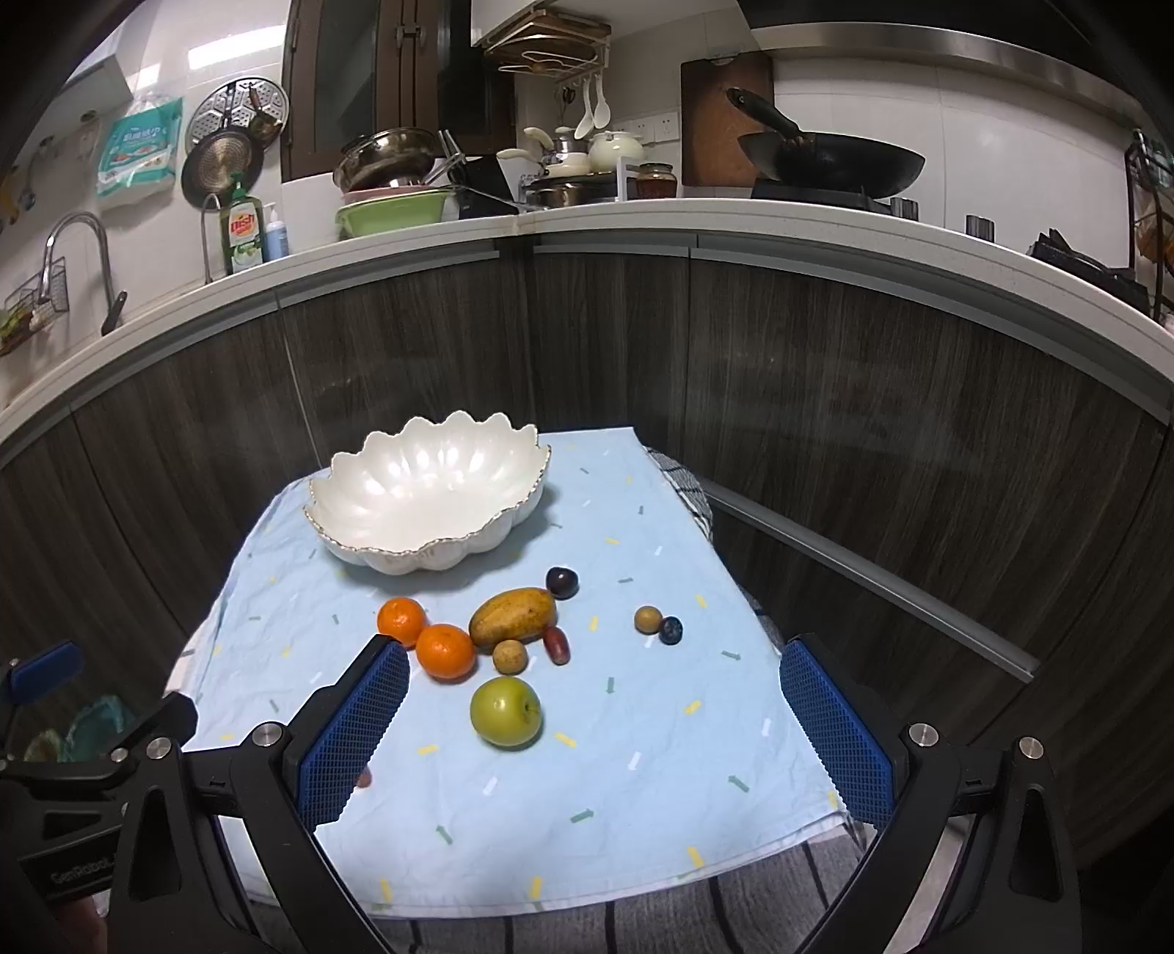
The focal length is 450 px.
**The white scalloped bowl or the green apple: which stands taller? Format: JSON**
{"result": "white scalloped bowl"}

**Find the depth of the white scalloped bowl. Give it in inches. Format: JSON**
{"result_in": 21.4}

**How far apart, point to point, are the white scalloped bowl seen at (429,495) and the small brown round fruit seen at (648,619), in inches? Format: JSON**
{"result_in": 13.0}

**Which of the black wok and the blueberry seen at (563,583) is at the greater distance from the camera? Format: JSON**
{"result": "black wok"}

